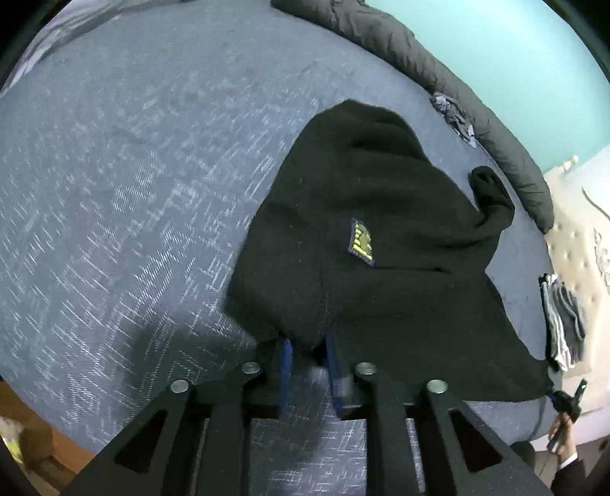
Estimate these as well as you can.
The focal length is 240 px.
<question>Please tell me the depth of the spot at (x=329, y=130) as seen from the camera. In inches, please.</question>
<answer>8.3</answer>
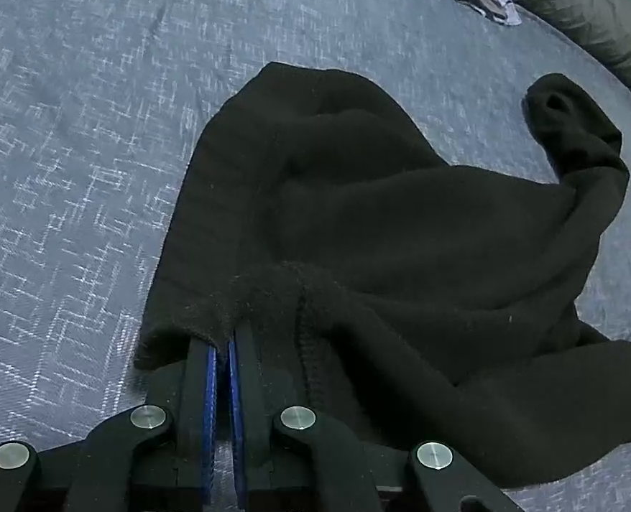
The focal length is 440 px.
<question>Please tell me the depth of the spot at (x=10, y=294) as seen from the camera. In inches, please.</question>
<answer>6.3</answer>
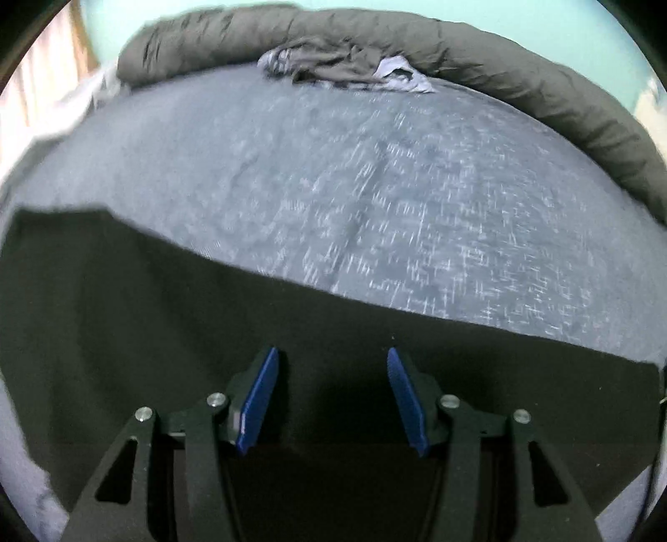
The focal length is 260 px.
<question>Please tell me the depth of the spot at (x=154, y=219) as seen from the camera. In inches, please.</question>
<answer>6.7</answer>
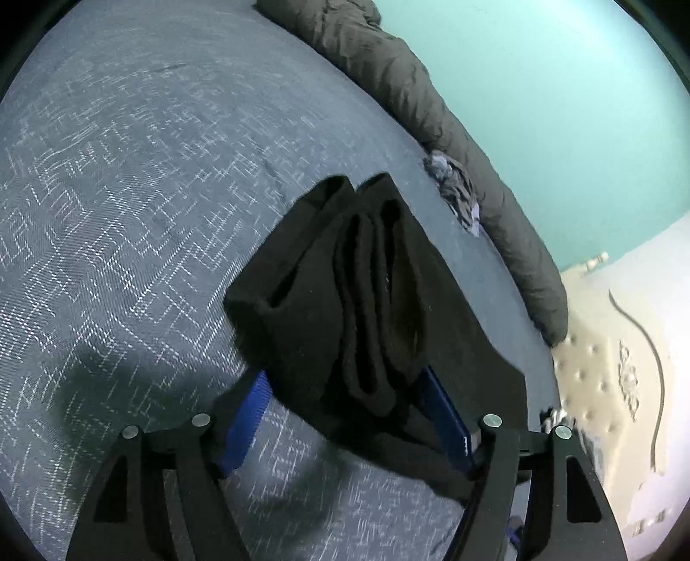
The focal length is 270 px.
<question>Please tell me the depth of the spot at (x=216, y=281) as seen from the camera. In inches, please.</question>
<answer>4.5</answer>
